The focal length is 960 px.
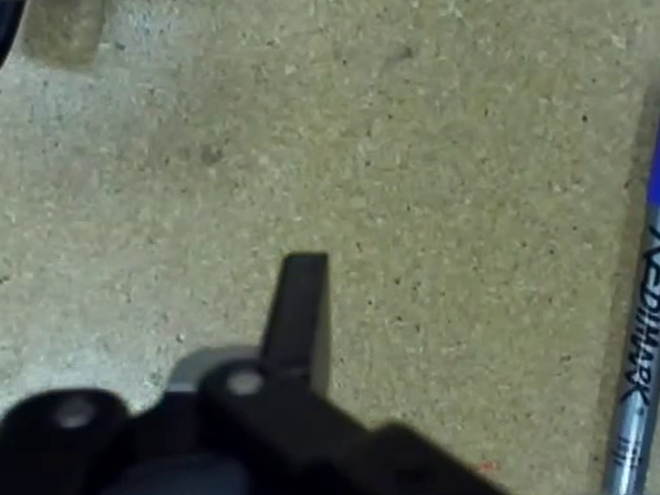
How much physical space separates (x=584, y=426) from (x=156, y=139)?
0.588 ft

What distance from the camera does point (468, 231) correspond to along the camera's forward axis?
1.066 ft

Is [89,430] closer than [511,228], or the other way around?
[89,430]

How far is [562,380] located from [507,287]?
0.04 metres

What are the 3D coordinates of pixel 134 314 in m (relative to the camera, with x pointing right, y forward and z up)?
(-0.066, 0.337, -0.022)

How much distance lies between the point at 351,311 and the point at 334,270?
0.02 meters

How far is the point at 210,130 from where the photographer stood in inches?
12.58

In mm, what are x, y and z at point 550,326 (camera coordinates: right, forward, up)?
(77, 332, -28)

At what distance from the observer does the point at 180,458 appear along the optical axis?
115 mm

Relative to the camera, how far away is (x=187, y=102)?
0.32 m

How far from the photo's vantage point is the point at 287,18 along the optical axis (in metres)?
0.31

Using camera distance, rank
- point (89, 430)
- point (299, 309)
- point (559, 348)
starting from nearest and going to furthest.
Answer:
1. point (89, 430)
2. point (299, 309)
3. point (559, 348)

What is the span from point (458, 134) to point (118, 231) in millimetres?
118

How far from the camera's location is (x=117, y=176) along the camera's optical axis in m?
0.32

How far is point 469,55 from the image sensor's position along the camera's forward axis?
1.017ft

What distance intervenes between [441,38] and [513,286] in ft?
0.29

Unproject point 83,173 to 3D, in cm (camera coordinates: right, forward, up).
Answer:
(-8.1, 32.5, 2.5)

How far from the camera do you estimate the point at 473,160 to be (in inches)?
12.55

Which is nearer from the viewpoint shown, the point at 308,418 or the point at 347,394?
the point at 308,418

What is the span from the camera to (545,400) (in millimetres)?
340

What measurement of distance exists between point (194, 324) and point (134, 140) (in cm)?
6.6

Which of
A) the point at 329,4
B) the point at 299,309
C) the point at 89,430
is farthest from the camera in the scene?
the point at 329,4

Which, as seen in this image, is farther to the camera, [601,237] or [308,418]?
[601,237]
